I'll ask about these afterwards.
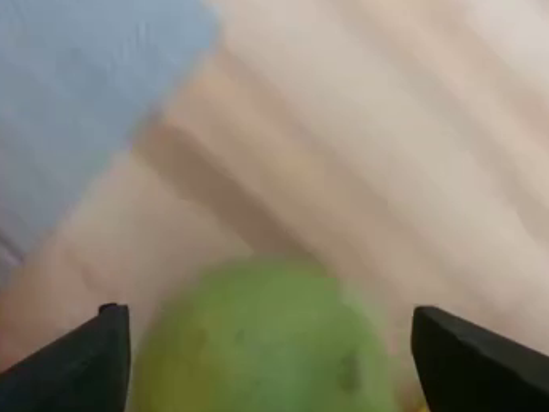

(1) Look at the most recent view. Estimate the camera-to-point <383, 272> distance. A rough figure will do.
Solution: 18cm from the camera.
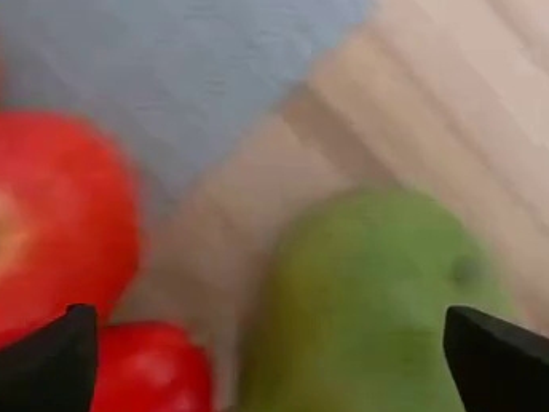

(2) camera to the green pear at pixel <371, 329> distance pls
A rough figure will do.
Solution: It's about 13cm away.
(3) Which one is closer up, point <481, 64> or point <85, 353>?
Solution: Point <85, 353>, I think.
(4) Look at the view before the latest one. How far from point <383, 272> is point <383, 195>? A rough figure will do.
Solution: Best guess: 3cm.
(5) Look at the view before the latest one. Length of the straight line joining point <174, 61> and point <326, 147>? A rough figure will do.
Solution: approx 6cm
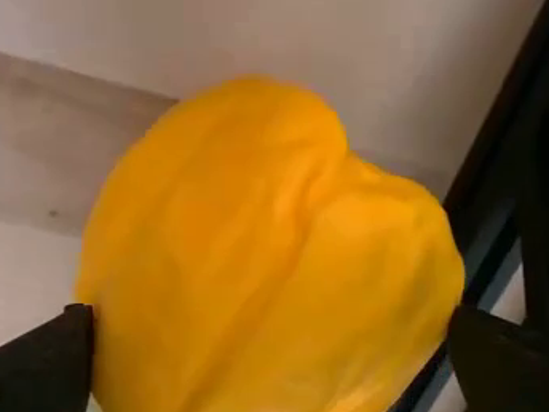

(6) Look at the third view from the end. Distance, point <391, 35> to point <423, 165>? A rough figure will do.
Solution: Around 4cm.
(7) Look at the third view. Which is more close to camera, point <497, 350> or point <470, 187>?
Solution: That's point <497, 350>.
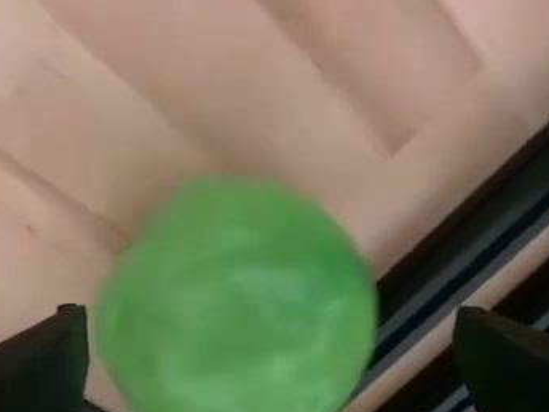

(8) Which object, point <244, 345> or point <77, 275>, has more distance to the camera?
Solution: Point <77, 275> is more distant.
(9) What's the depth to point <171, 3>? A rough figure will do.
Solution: 16cm from the camera.
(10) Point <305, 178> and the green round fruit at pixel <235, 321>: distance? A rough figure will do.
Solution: I get 7cm.
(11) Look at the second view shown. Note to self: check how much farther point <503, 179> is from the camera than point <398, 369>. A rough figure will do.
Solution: The gap is 7cm.
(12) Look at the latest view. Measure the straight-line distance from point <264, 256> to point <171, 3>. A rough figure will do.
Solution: About 8cm apart.
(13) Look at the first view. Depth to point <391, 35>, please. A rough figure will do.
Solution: Estimated at 18cm.
